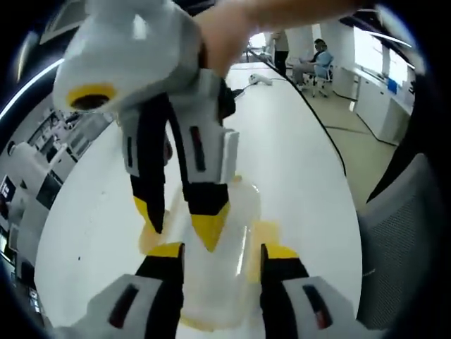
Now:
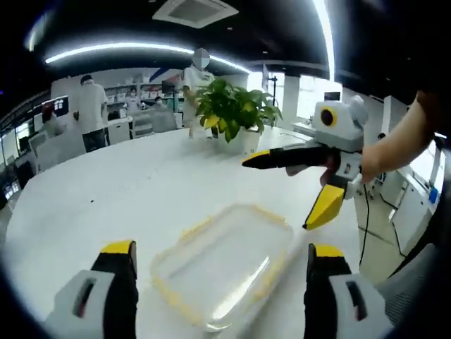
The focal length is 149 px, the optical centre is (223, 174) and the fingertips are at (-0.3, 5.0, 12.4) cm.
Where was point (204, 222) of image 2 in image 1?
[167, 216]
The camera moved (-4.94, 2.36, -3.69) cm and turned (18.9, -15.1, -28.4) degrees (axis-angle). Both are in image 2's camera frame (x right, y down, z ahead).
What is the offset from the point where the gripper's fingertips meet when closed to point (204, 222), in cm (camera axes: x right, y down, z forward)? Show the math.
Match in image 1: (167, 216)
Lens distortion: too large to triangulate
Estimated depth ≈ 28.2 cm
Right of the camera ≈ -3.8 cm
Down from the camera ≈ 9.3 cm
From the fingertips = (right, down, depth) - fingertips = (-3.8, 9.3, 28.2) - (-0.3, 5.0, 12.4) = (-3.5, 4.3, 15.8) cm
Between the fingers? no
